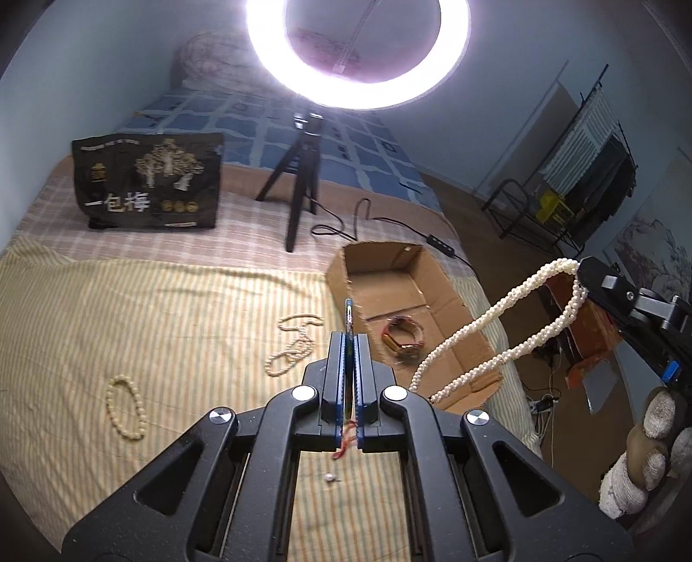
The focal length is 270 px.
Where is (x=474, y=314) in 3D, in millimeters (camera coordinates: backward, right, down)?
(-462, 242, 78)

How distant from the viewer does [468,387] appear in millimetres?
346

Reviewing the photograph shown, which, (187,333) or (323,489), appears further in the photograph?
(187,333)

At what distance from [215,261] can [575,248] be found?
10.757ft

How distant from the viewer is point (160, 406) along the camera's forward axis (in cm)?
19.5

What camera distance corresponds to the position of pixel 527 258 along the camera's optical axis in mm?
1732

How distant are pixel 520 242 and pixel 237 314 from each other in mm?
2245

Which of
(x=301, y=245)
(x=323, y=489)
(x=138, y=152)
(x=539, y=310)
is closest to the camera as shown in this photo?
(x=323, y=489)

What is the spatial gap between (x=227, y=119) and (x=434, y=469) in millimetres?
858

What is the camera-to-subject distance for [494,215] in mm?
1900

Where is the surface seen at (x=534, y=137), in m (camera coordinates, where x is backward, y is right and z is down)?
(-1.597, 1.560, -1.128)

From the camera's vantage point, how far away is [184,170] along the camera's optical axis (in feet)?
0.93

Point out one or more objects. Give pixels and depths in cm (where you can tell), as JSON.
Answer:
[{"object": "red cord", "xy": [344, 441]}, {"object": "striped cloth", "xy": [129, 324], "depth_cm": 22.7}, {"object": "ring light", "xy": [359, 52]}, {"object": "twisted white pearl necklace", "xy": [498, 329]}, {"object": "bead bracelet", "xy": [126, 406]}, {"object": "small pearl", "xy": [330, 477], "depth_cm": 21.6}]

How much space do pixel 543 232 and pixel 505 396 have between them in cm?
272.1

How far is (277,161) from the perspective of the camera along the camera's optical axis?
0.58 metres

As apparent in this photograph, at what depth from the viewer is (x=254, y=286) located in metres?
0.33

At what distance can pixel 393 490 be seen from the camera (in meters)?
0.23

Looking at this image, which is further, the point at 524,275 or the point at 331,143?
the point at 524,275
